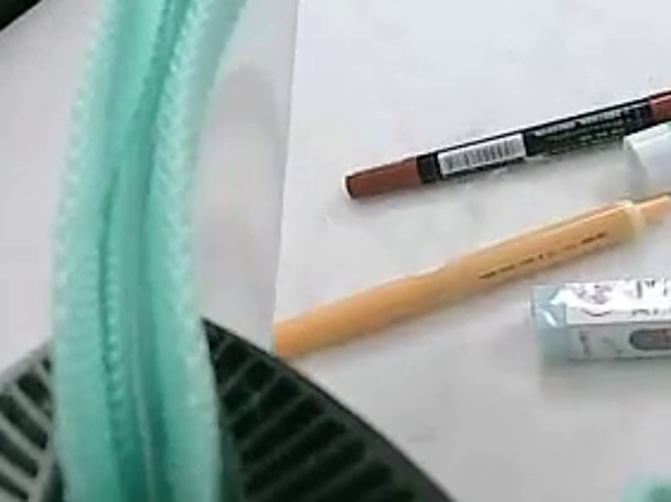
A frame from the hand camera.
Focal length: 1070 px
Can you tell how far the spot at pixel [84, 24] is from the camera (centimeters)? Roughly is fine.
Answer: About 49 centimeters.
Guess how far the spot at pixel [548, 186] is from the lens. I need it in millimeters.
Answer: About 344 millimeters.
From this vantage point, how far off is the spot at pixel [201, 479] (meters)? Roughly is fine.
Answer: About 0.10 meters.
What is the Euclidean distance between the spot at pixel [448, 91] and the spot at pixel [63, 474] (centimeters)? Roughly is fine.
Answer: About 30 centimeters.
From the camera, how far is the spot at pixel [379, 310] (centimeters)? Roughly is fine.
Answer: About 33 centimeters.
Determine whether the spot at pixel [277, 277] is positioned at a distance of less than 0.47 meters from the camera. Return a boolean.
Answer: True
